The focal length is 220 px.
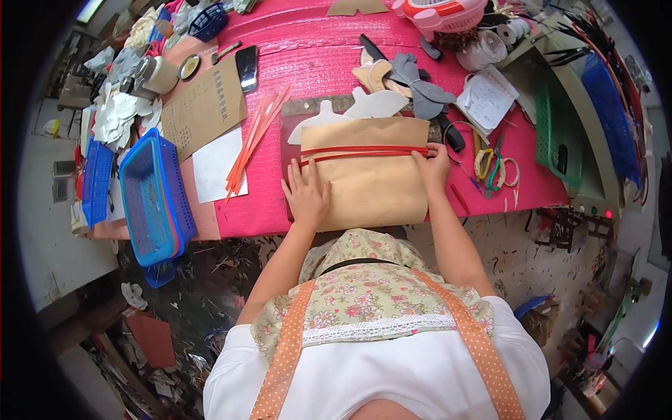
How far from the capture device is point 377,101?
0.45m

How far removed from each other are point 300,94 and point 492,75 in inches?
22.79

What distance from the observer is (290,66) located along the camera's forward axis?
19.49 inches

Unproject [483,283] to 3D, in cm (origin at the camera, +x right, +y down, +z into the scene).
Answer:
(23.5, 13.2, 30.1)

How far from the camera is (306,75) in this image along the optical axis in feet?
1.63

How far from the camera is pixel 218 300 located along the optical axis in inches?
58.23

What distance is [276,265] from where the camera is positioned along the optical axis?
0.39 metres

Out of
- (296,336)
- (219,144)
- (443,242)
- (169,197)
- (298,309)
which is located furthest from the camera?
(219,144)

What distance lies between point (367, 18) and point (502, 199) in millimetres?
688

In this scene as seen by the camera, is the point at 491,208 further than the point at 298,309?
Yes

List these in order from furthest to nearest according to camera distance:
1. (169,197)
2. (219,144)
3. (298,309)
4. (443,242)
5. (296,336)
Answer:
(219,144), (169,197), (443,242), (298,309), (296,336)

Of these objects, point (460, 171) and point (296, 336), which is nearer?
point (296, 336)

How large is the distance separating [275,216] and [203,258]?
4.574ft

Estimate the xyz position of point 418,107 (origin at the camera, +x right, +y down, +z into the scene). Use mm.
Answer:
(173, -244, 465)

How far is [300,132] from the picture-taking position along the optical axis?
489 mm

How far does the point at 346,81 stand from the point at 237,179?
0.40 metres

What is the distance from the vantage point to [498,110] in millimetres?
444

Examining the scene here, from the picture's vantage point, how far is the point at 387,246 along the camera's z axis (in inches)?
18.14

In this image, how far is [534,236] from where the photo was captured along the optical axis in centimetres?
125.0

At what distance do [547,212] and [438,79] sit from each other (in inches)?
65.46

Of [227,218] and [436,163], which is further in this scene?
[227,218]

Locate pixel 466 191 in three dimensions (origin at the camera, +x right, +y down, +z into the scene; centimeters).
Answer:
(32.9, -4.3, 53.2)

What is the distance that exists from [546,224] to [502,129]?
58.09 inches
